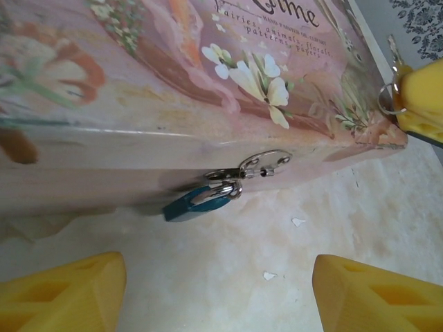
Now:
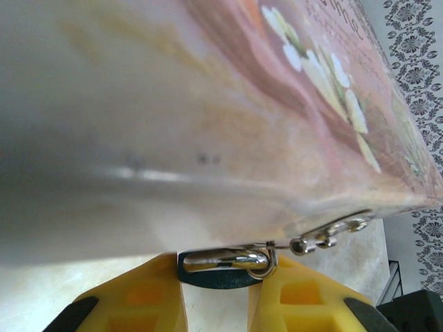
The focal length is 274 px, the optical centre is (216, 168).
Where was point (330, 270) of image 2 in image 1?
[414, 247]
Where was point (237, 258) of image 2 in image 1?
moved
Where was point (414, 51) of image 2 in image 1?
[431, 21]
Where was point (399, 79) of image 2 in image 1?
[424, 51]
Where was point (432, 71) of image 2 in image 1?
out of view
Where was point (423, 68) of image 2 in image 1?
out of view
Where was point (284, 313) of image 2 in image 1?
moved
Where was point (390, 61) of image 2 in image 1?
[409, 38]
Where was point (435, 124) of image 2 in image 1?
out of view
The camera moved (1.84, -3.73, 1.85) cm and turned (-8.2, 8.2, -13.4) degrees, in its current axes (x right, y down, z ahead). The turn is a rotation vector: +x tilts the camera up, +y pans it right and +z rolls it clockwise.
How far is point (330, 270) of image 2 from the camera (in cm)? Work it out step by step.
In image 1: (414, 247)
Lens distortion: small
With the camera's turn undone = (414, 247) rotated by (8.2, -8.2, 13.4) degrees = (338, 236)
Shift in y = 236 - 270 = -34 px
Pixels from centre = 236 - 168 = 68 px
Depth = (focal length * move down - pixels from centre * move ahead) / shift = (274 * (-3.73) - 68 * 1.85) / (-34) = (-1022.02 - 125.8) / (-34) = -1147.82 / (-34) = 33.8 cm
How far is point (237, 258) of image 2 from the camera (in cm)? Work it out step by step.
In image 1: it moved, so can't triangulate
Estimated depth ≈ 6.9 cm
